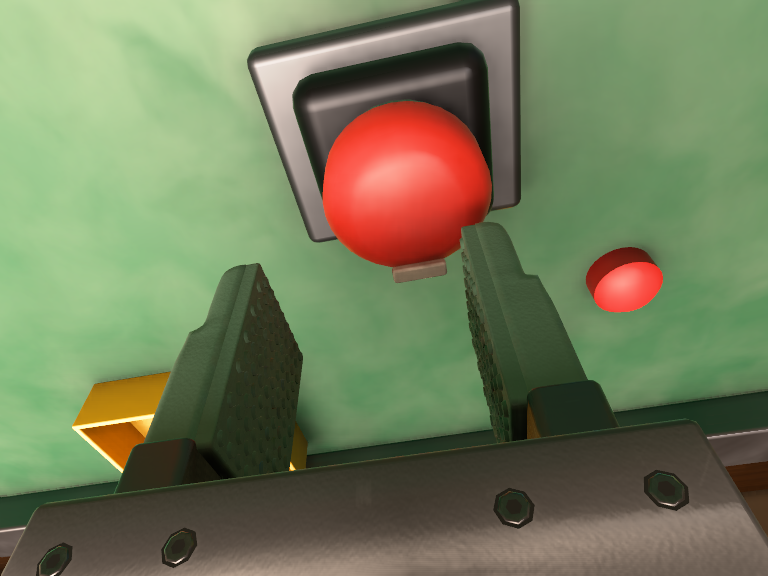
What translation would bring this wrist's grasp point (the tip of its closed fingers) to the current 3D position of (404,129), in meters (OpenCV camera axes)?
(0.008, -0.043, -0.011)

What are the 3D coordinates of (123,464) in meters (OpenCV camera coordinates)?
(-0.147, 0.100, 0.271)

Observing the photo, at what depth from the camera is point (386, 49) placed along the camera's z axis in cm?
14.7

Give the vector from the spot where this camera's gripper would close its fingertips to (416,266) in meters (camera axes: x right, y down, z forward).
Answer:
(0.012, -0.009, 0.009)

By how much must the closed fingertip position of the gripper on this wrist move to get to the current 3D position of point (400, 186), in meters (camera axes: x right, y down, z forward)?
(0.007, -0.029, -0.007)

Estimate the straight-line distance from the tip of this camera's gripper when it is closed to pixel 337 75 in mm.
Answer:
66

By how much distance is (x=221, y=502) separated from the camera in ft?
0.22

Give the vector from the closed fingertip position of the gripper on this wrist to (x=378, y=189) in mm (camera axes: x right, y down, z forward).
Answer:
(1, -29, -7)

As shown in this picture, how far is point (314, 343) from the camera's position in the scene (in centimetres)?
24.9

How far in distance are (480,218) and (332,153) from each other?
1.79 inches

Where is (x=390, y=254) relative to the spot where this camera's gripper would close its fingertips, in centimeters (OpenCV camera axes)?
(0.5, -1.3, 0.7)

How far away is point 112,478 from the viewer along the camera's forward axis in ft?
1.08

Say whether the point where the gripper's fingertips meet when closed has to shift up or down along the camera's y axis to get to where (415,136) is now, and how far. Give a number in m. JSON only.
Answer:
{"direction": "up", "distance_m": 0.041}

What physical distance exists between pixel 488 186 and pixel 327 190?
4.4 cm

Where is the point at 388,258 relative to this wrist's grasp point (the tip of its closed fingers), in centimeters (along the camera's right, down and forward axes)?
(0.4, -1.2, 0.8)

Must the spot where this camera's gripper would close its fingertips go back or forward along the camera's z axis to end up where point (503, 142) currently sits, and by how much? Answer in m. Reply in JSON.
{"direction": "forward", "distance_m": 0.037}

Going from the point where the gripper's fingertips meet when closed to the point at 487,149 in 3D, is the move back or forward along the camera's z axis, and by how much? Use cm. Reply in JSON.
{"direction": "forward", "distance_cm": 2.2}

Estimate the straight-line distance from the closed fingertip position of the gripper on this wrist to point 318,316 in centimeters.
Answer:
11.0

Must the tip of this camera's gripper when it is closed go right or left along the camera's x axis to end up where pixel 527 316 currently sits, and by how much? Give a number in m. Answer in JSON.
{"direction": "right", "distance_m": 0.030}

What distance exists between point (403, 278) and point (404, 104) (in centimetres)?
4.8
